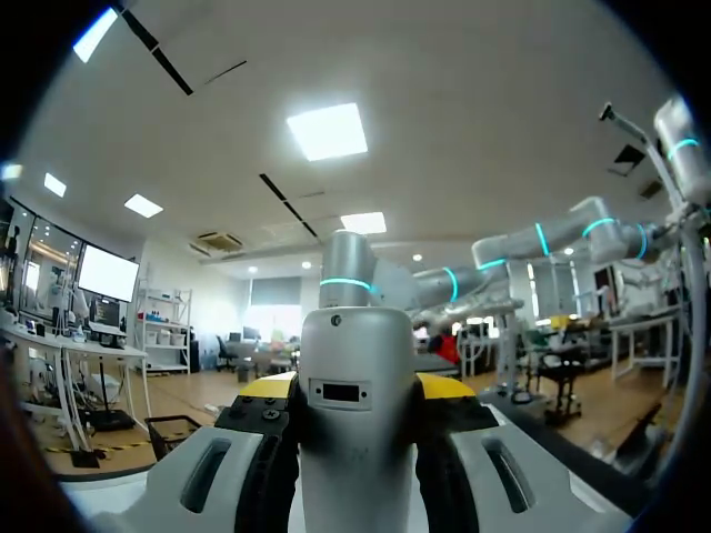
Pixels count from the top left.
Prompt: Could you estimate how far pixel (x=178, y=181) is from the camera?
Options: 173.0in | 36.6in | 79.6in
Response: 79.6in

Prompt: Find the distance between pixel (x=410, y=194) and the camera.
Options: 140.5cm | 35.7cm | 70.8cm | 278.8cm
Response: 278.8cm

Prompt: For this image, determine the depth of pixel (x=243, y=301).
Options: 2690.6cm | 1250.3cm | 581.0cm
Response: 581.0cm

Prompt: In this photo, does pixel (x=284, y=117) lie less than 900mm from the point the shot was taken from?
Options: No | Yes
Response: No

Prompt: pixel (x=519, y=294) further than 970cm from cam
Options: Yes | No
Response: No

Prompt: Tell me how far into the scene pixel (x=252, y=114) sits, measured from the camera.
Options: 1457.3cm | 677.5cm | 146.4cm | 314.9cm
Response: 146.4cm

